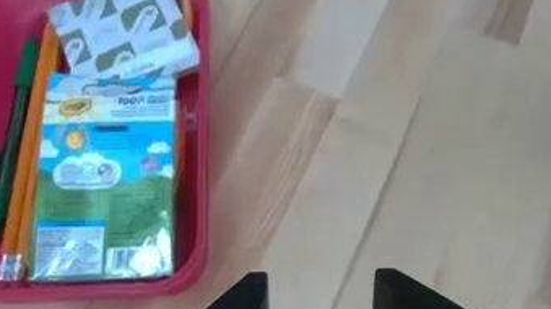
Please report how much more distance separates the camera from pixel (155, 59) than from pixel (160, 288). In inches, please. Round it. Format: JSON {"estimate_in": 3}
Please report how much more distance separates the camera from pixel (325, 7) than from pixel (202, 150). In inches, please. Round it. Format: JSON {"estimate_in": 3}
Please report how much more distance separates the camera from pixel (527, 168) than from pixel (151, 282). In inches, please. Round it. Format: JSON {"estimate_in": 2}
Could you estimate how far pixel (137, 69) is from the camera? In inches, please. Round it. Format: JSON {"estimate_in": 12}
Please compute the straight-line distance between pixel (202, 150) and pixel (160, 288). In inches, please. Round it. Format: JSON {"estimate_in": 3}
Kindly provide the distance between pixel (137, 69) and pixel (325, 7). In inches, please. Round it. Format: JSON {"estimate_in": 5}
